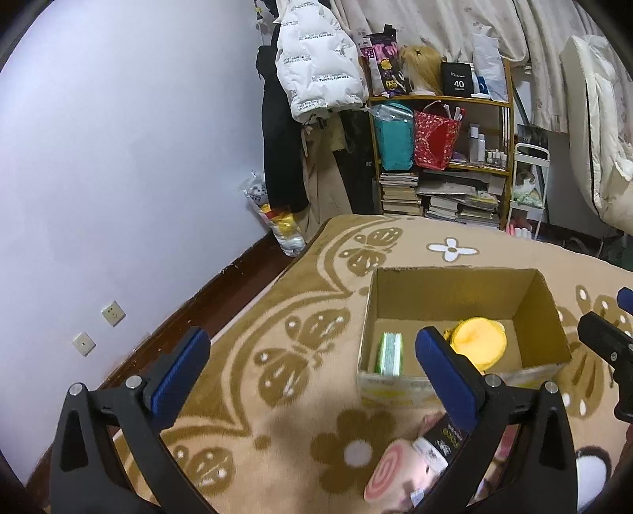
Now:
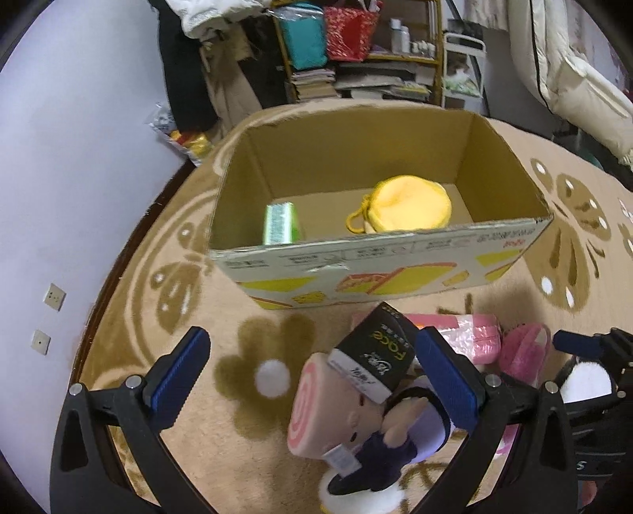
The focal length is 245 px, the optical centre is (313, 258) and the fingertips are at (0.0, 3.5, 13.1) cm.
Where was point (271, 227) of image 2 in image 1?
[386, 351]
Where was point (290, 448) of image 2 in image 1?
[366, 499]
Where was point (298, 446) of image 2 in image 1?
[380, 494]
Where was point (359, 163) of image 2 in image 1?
[449, 304]
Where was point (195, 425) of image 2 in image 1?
[285, 477]
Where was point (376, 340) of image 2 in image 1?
[444, 434]
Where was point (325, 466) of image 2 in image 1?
out of view
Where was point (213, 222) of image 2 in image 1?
[361, 350]
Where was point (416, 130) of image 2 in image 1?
[494, 286]
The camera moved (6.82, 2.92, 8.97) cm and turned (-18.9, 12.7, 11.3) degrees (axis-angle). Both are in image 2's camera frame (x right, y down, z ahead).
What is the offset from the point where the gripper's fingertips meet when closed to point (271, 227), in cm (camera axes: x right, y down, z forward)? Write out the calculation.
Same point in image 1: (386, 351)
Lens distortion: too large to triangulate
Depth ≈ 20.1 cm
Right of the camera = (x - centre x) · depth / focal length = (271 - 313) · 20.1 / 245 = -3.4 cm
Down from the camera = (y - centre y) · depth / focal length = (227 - 258) · 20.1 / 245 = -2.5 cm
From the fingertips = (right, down, depth) - fingertips = (-3.4, -2.5, 20.1) - (0.0, 3.5, 13.1) = (-3.4, -6.0, 7.0) cm
Between the fingers? no
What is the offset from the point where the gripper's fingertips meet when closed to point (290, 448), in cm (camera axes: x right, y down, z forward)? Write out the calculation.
Same point in image 1: (366, 499)
Lens distortion: too large to triangulate
Depth ≈ 13.0 cm
Right of the camera ≈ -1.6 cm
Down from the camera ≈ 13.1 cm
From the fingertips = (right, down, depth) - fingertips = (-1.6, 13.1, 13.0) - (0.0, 3.5, 13.1) = (-1.6, 9.6, -0.1) cm
Between the fingers? no
